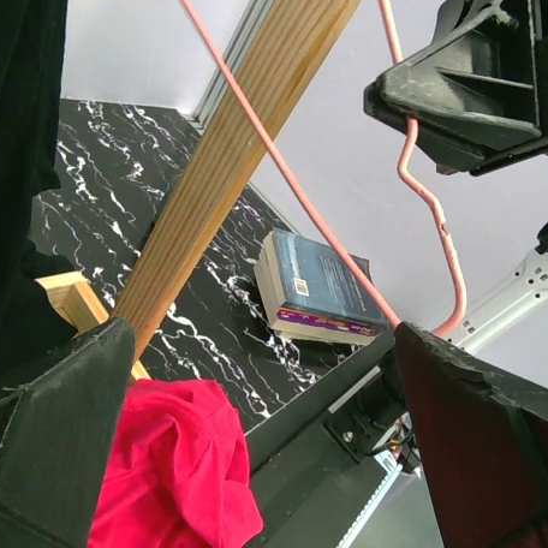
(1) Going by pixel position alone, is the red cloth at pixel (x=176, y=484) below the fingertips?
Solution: yes
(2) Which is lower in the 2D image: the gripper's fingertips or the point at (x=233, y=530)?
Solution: the point at (x=233, y=530)
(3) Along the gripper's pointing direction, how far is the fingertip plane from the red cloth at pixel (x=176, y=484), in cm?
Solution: 3.0
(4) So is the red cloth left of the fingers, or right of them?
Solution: left
